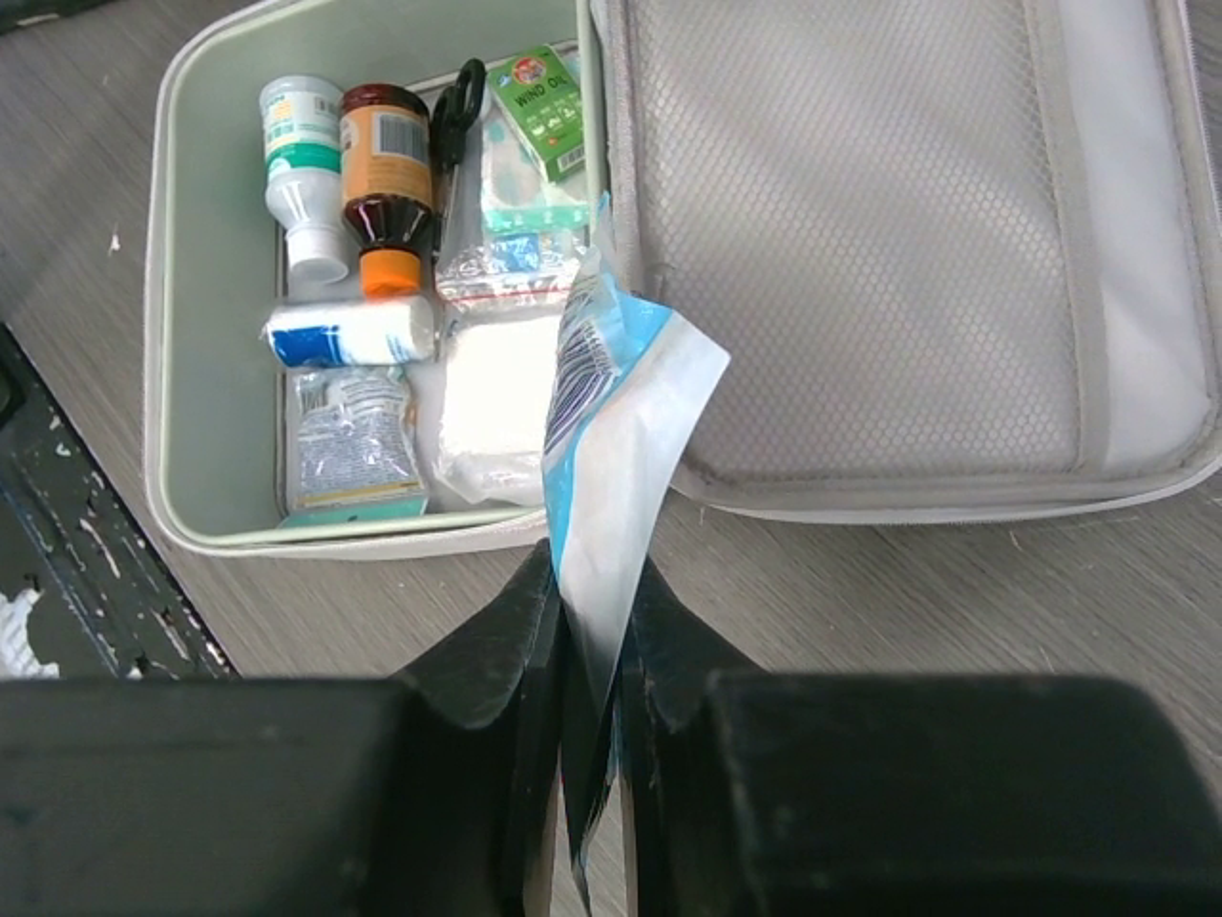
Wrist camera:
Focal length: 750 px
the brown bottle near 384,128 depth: 361 mm
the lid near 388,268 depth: 360 mm
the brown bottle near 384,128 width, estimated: 42 mm
